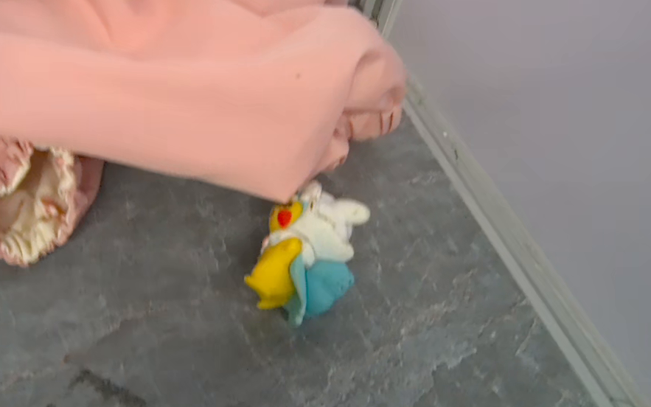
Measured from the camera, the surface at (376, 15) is 48.2 centimeters away.
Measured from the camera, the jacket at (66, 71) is 21.8 centimeters away.
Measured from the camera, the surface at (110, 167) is 29.0 centimeters away.
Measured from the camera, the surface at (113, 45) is 26.7 centimeters away.
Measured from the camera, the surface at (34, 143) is 21.0 centimeters away.
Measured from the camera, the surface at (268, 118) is 24.7 centimeters away.
